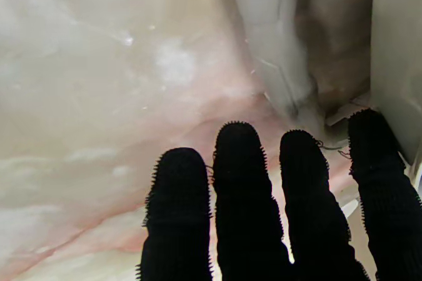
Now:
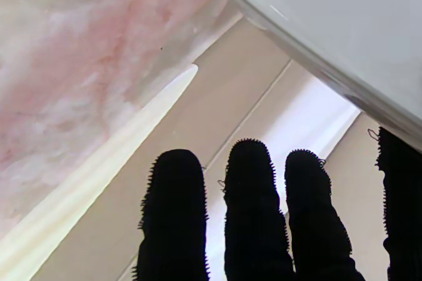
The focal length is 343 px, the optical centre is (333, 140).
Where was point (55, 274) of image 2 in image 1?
out of view
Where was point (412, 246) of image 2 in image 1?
on the gripper
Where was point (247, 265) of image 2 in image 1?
on the gripper
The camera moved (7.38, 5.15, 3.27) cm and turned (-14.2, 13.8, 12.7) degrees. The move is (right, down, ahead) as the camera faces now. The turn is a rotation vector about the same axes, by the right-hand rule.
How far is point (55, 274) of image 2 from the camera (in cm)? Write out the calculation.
Match in image 1: out of view, so can't triangulate
Estimated depth ≈ 27.6 cm
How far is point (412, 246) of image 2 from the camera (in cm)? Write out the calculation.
Match in image 1: it moves with the camera, so can't triangulate
Estimated depth ≈ 10.7 cm
